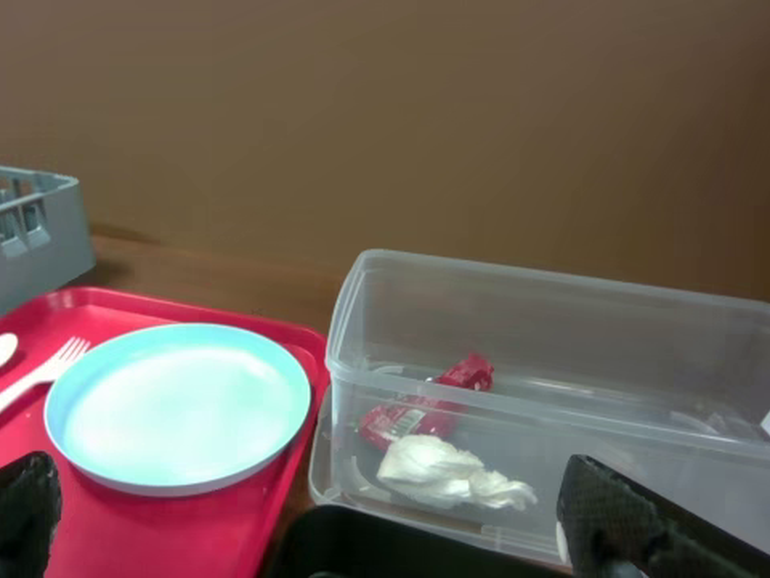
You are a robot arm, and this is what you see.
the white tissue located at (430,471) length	7.7 centimeters
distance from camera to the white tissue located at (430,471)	29.5 centimeters
